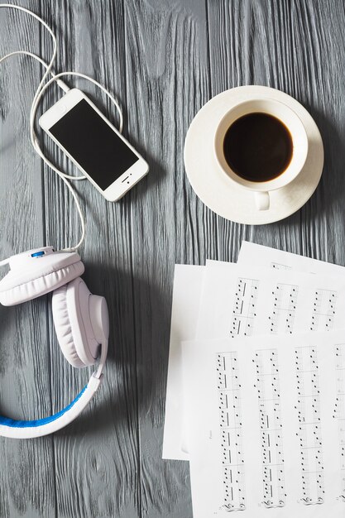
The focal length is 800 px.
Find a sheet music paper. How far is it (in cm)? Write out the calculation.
Position in the image: (179, 334)
Opposite edges: (170, 457), (189, 265)
Apparent size = √((189 − 170)² + (457 − 265)²) = 193 px
Actual size ≈ 21.4 cm
Distance = focal length × actual size / apparent size = 800 × 21.4 / 193 = 88.7 cm
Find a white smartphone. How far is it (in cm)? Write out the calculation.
Position in the image: (93, 145)
Opposite edges: (55, 103), (131, 186)
Apparent size = √((131 − 55)² + (186 − 103)²) = 113 px
Actual size ≈ 12.4 cm
Distance = focal length × actual size / apparent size = 800 × 12.4 / 113 = 87.8 cm
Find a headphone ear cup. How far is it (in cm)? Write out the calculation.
Position in the image: (74, 323)
Opposite edges: (68, 283), (82, 366)
Apparent size = √((82 − 68)² + (366 − 283)²) = 84 px
Actual size ≈ 8.6 cm
Distance = focal length × actual size / apparent size = 800 × 8.6 / 84 = 81.9 cm
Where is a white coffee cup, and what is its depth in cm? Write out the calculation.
Position in the image: (296, 149)
Opposite edges: (262, 98), (267, 208)
Apparent size = √((267 − 262)² + (208 − 98)²) = 110 px
Actual size ≈ 11.5 cm
Distance = focal length × actual size / apparent size = 800 × 11.5 / 110 = 83.6 cm
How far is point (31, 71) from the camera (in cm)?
89.8
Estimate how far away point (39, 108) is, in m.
0.895
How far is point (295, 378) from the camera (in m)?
0.883
